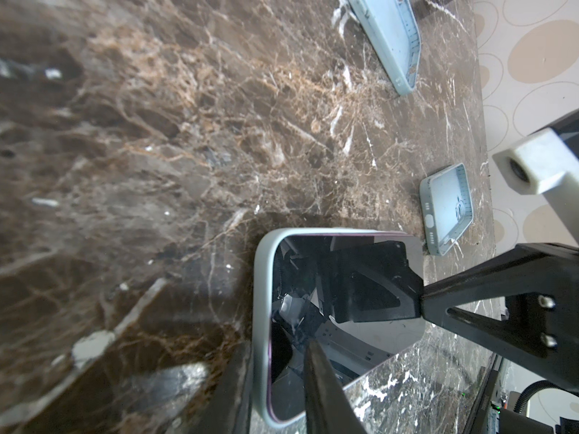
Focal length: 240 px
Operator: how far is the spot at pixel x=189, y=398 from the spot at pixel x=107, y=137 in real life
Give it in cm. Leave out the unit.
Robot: 8.4
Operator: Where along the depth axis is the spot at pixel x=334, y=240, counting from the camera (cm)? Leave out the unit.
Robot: 12.4
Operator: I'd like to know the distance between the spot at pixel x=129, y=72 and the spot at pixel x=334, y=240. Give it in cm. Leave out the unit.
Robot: 10.3
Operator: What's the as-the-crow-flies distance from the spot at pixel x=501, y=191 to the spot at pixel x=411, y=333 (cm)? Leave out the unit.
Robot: 57.4
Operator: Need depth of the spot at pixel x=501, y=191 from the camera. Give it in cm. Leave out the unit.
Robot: 57.3
